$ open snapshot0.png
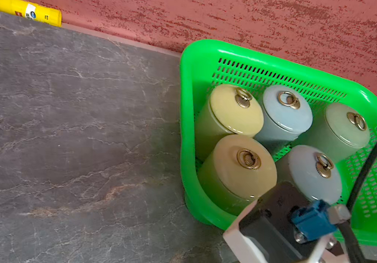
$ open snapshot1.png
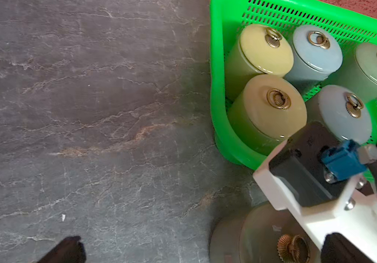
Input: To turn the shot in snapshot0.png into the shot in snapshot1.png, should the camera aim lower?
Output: yes
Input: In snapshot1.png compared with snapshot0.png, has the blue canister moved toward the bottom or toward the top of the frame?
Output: toward the top
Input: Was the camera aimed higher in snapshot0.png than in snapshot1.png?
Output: yes
